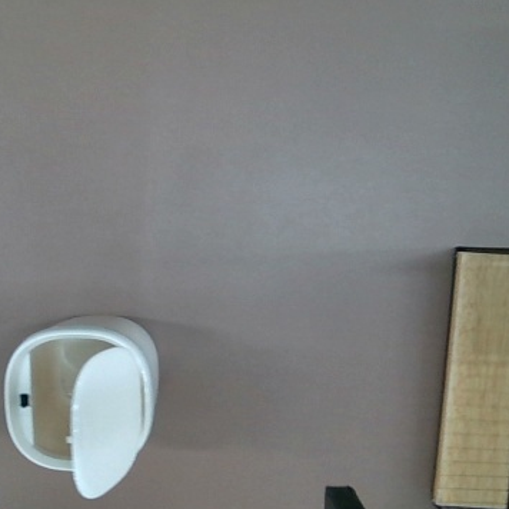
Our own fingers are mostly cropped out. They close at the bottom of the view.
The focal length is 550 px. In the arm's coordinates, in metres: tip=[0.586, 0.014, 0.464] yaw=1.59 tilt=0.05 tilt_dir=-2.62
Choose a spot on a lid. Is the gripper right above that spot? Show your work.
Lid: at (107, 401)
Where the gripper would land: (205, 306)
Offset right in the picture ≈ -0.082 m
Offset up in the picture ≈ -0.065 m
Picture right, in the arm's axes = (cos(yaw), sin(yaw)) = (cos(1.59), sin(1.59)) = (-0.019, 1.000)
Picture up, in the arm's axes = (-sin(yaw), cos(yaw)) = (-1.000, -0.019)
Move = offset right · picture right + offset up · picture up = -0.082 · (-0.019, 1.000) + (-0.065) · (-1.000, -0.019) = (0.067, -0.081) m
New position = tip + move = (0.586, 0.014) + (0.067, -0.081) = (0.653, -0.067) m
Length of the move = √(0.067² + (-0.081)²) = 0.105 m
Lined up (within 0.02 m)? 0.105 ≥ 0.02, so no
